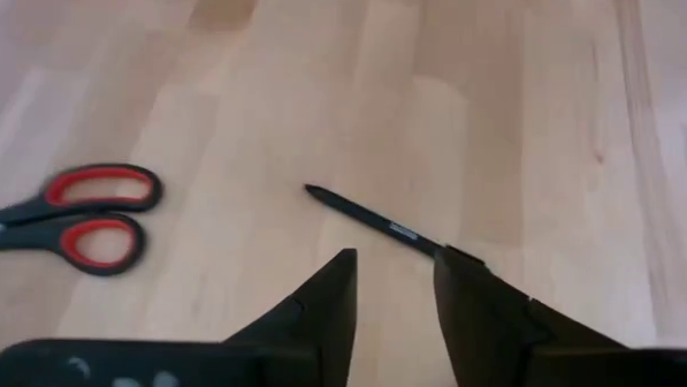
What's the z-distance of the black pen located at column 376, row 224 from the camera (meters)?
0.251 m
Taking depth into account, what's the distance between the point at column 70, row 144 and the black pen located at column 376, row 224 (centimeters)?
21.9 cm
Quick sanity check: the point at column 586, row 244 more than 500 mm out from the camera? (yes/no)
no
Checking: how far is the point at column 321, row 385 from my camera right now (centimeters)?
6.0 cm
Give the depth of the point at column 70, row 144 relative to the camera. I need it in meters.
0.261 m
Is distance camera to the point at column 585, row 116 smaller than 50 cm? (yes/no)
yes
